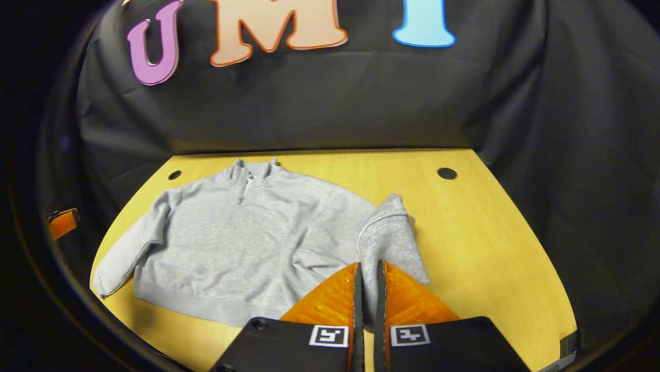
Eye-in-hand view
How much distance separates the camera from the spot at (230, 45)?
46.0 cm
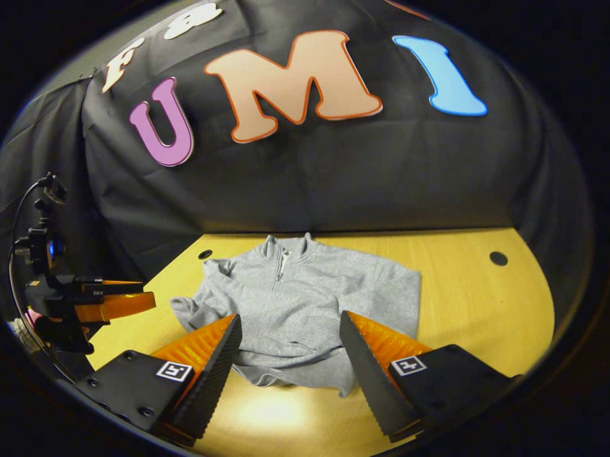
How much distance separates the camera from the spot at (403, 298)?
30.6 cm
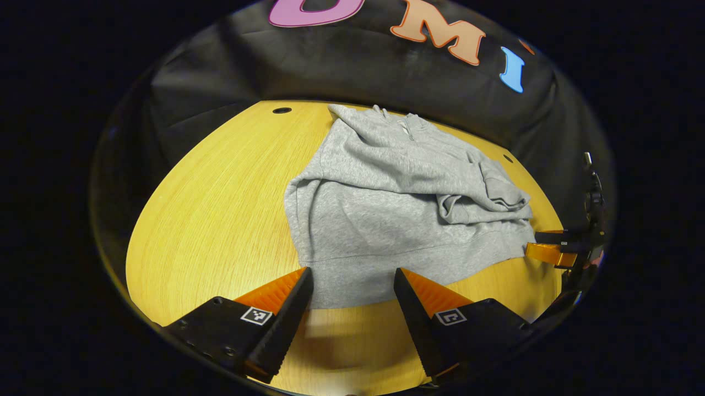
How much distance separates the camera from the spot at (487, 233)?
18.5 cm
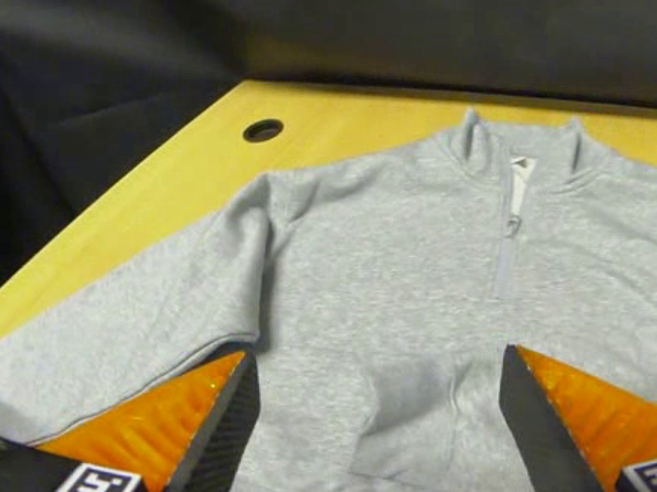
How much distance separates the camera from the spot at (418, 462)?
26.9 cm
